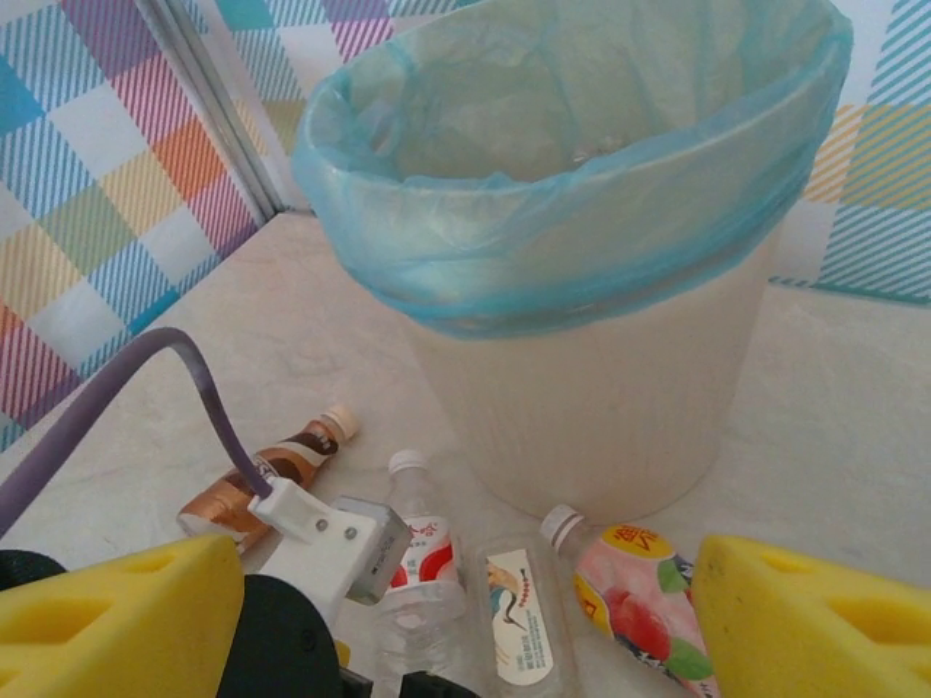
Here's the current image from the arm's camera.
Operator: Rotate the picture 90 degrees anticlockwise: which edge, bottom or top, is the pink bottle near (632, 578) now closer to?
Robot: top
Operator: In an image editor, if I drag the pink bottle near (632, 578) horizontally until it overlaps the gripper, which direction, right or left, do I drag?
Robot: left
